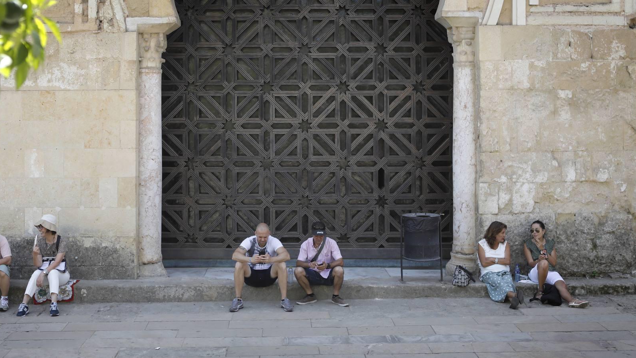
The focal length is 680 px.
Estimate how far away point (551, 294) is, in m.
6.910
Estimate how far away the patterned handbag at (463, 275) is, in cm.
726.6
